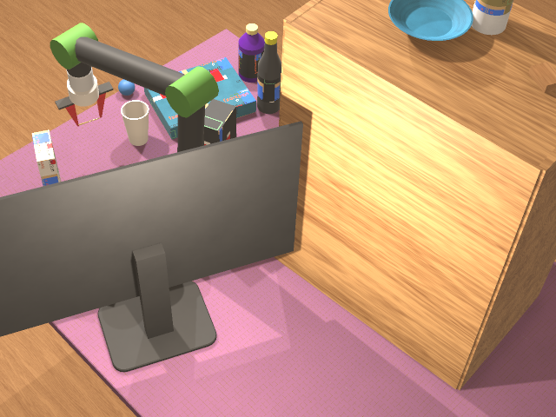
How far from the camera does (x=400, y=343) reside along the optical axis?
1.84 m

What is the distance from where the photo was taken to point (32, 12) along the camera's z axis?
395.5 cm

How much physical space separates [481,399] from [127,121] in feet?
3.35

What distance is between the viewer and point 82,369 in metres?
2.83

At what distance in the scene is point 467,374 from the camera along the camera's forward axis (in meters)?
1.77

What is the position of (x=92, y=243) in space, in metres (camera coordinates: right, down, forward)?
(-0.330, 0.063, 1.588)

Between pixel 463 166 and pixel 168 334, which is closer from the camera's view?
pixel 463 166

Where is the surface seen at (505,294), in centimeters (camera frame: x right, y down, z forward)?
(40.6, 15.4, 159.7)

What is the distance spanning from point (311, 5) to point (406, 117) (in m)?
0.27

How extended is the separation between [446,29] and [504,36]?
96mm

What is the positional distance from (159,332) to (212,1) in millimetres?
2515

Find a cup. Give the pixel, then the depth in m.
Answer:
(135, 122), 2.119 m

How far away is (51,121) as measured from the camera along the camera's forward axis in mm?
3531

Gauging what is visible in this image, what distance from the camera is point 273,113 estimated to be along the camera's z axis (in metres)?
2.28

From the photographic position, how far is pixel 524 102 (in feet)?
4.53

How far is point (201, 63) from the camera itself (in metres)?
2.39

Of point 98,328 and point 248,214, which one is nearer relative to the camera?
point 248,214

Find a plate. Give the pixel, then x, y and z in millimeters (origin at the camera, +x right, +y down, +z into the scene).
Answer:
(432, 18), at (258, -318, 1496)

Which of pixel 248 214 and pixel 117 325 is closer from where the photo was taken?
pixel 248 214
